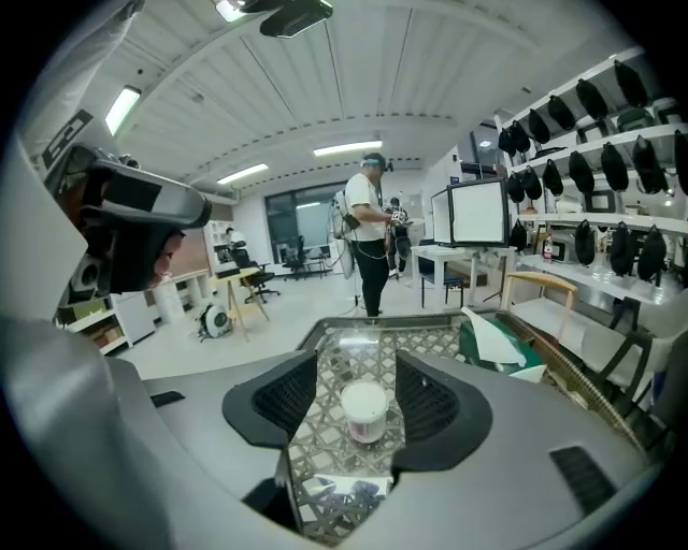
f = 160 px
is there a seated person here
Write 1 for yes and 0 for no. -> 0
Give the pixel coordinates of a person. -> (370, 231)
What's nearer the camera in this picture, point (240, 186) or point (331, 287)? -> The closer one is point (331, 287).
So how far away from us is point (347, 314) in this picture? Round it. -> Its depth is about 2.0 metres.
